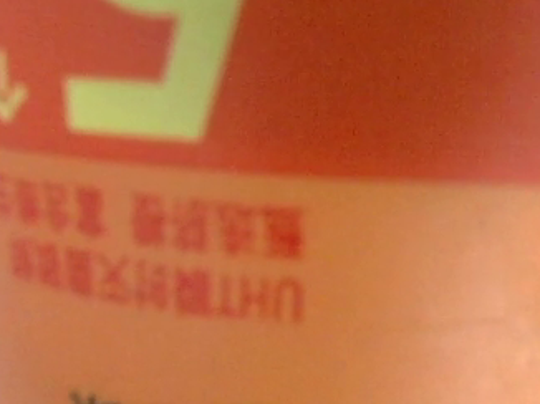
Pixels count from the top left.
1. What is the true 3D distance from the surface at (436, 5) to the orange-labelled bottle at (340, 287) in mm? A rough figure will do. Don't use digits.
Eighteen millimetres.
2. Is the orange-labelled bottle at (340, 287) at less than 29 millimetres from the camera?
No.
3. Find the depth of the surface at (307, 168). Answer in mm. A rough figure will do. Don't use digits.
Forty millimetres.
4. I'd like the distance from the camera to the surface at (10, 151). Answer in mm. A rough figure will do. Don't use digits.
Forty-six millimetres.
5. What is the direct line distance between the surface at (343, 131) and the surface at (67, 250) in mm? A rough figure will do. Don't use digits.
Twenty millimetres.
6. Please tell me the depth of the surface at (434, 244) as seen from the camera. Answer in mm. A rough figure will do. Don't use digits.
Forty millimetres.
7. What's the camera depth reading for the surface at (310, 80) in mm? A rough figure will do. Don't use digits.
Forty millimetres.
